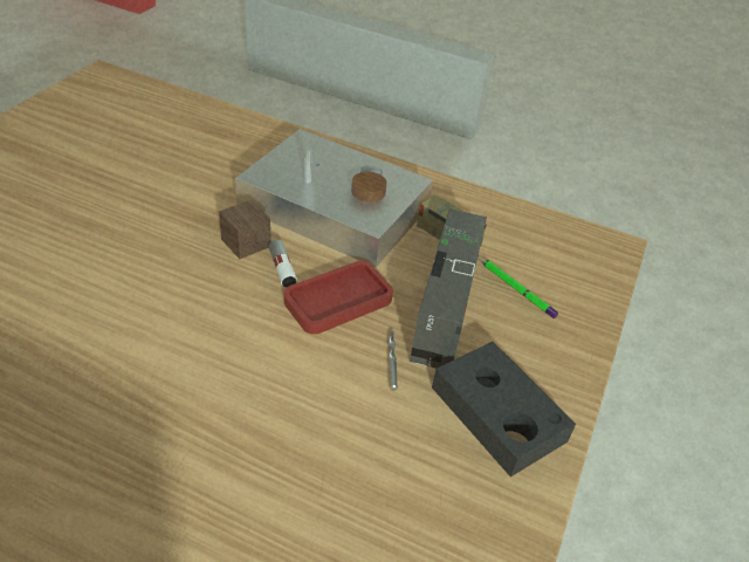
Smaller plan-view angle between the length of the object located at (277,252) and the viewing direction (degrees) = 23 deg
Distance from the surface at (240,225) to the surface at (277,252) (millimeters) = 53 mm
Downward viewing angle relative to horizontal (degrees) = 43 deg
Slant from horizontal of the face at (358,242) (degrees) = 90 deg
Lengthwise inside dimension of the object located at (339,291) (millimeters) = 101 mm
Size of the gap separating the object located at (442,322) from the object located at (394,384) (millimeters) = 14 mm
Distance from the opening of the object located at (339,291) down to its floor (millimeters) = 8 mm
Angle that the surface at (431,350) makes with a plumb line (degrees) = 0 deg
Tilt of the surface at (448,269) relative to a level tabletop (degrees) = 0 deg
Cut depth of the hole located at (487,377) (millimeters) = 15 mm
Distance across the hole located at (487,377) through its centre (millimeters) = 24 mm
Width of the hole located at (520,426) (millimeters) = 33 mm
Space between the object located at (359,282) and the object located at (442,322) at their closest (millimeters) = 39 mm
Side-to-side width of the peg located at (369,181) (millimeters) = 43 mm
